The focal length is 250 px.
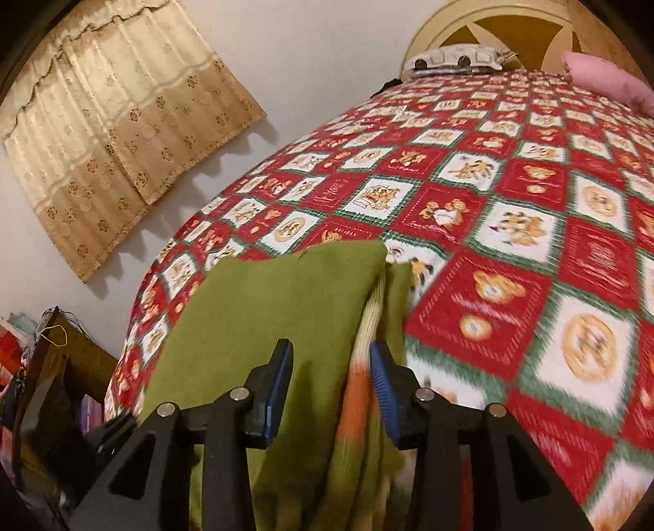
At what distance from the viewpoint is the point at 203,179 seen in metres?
1.325

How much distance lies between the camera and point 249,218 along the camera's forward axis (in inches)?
18.22

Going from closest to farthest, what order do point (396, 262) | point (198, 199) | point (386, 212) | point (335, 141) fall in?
point (396, 262) → point (386, 212) → point (335, 141) → point (198, 199)

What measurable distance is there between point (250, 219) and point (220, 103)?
4.186ft

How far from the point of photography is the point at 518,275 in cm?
15.9

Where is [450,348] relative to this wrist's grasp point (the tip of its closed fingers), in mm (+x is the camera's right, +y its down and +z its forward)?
(80, 9, 22)

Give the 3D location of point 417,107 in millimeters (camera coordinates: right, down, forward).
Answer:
(256, -508, 571)

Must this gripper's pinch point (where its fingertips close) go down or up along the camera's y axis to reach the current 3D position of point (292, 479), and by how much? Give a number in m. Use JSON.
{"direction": "down", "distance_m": 0.051}

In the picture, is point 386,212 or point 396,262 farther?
point 386,212

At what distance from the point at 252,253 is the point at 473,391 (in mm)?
326

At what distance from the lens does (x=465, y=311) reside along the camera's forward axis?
0.164 m

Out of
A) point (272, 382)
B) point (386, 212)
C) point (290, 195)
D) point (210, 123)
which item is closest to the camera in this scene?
point (272, 382)

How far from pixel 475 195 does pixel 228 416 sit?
0.968 feet

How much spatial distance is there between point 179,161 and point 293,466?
4.984 ft

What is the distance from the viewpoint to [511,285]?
0.156 m

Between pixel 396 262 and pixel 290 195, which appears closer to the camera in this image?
pixel 396 262

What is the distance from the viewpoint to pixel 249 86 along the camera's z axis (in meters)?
1.214

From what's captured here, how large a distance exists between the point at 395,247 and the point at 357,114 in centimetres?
75.5

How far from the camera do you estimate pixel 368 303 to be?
0.146 meters

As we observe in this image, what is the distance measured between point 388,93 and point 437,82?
23.4 centimetres

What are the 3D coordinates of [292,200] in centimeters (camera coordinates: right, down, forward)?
(-6.6, -14.1, 42.3)

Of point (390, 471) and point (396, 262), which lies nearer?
point (390, 471)

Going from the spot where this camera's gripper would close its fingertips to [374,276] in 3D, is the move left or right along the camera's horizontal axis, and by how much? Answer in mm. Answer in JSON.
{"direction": "right", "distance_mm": 26}

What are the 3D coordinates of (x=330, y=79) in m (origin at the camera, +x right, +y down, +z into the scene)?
(0.001, -1.610, 1.522)

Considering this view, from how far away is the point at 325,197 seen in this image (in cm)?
37.1

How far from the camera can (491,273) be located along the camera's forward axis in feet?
0.568

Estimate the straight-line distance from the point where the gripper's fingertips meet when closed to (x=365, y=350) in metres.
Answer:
0.018
